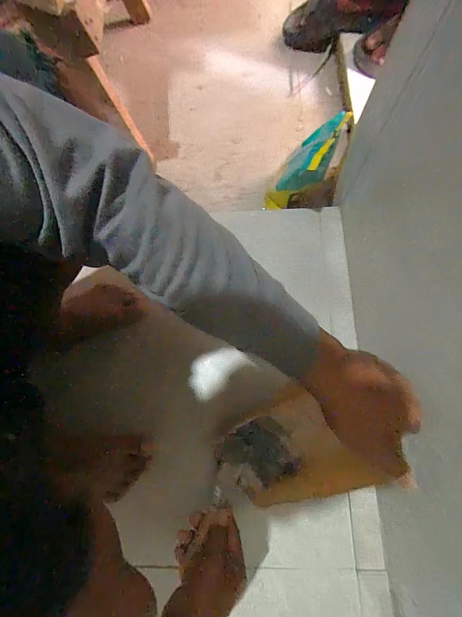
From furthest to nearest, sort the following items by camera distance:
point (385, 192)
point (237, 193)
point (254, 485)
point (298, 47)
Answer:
point (298, 47)
point (237, 193)
point (385, 192)
point (254, 485)

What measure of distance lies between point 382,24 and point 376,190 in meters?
0.38

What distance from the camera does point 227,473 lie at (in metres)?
0.43

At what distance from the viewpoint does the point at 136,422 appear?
49.0 centimetres

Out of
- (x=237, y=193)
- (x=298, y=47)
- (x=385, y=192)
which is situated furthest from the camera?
(x=298, y=47)

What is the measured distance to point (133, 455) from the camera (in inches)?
18.49

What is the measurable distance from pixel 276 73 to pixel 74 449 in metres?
0.93

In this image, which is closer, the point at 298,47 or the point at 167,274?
the point at 167,274

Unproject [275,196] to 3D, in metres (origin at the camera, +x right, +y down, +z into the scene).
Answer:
(0.086, -0.215, 0.569)

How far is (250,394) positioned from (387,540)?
351mm

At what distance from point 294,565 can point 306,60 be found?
1.12 metres

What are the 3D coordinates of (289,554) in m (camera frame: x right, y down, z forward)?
(0.088, 0.366, 0.443)

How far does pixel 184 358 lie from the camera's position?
530mm

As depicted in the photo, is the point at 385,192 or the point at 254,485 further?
the point at 385,192

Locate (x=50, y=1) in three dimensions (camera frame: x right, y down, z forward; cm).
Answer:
(-23.3, -39.5, 38.2)

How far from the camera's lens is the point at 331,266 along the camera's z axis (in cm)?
65.0

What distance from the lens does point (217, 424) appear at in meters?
0.50

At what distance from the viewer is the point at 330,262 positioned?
64.6 centimetres

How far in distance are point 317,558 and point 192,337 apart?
38.6 centimetres

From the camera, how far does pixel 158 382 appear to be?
0.52 m

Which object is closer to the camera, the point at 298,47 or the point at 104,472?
the point at 104,472

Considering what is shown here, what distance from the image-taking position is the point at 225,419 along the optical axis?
1.651 feet

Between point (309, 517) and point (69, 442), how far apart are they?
0.39 metres
